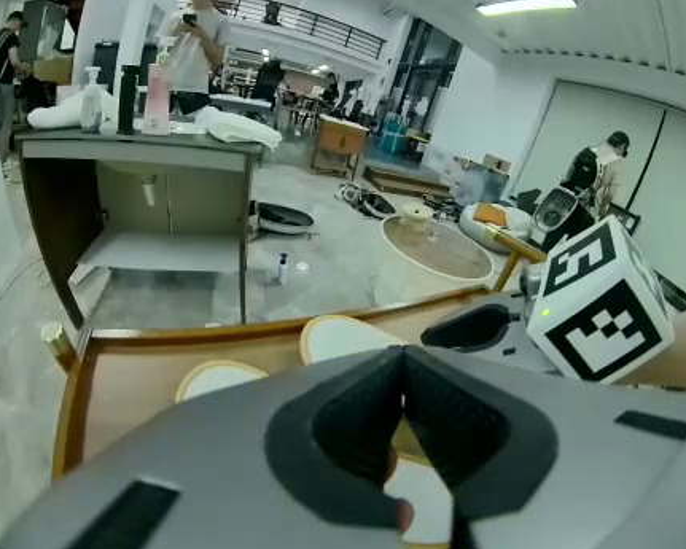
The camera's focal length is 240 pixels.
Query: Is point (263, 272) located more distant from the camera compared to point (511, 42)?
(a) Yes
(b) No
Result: (b) No
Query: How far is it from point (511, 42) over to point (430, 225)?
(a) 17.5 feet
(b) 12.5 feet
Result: (b) 12.5 feet
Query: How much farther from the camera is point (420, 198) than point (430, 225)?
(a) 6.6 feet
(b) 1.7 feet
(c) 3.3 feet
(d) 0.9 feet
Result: (a) 6.6 feet
